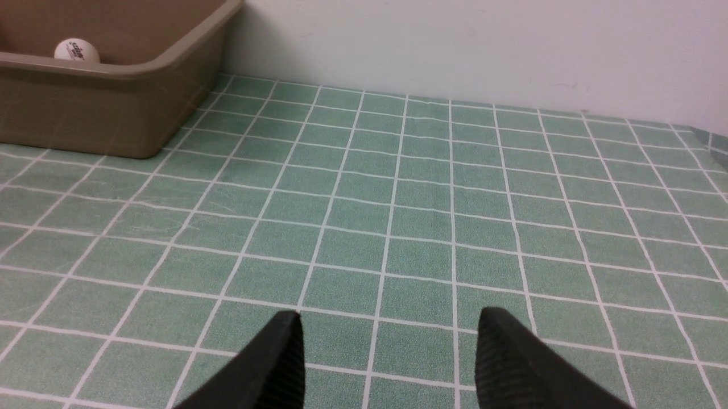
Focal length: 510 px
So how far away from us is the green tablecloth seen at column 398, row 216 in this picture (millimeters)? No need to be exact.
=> 406 millimeters, roughly.
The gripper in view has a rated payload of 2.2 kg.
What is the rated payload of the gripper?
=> 2.2 kg
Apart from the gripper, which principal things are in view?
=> Brown container, white ball, green cloth, wall
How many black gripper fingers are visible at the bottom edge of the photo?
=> Two black gripper fingers are visible.
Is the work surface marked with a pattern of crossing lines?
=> Yes, the work surface is marked with a pattern of crossing lines.
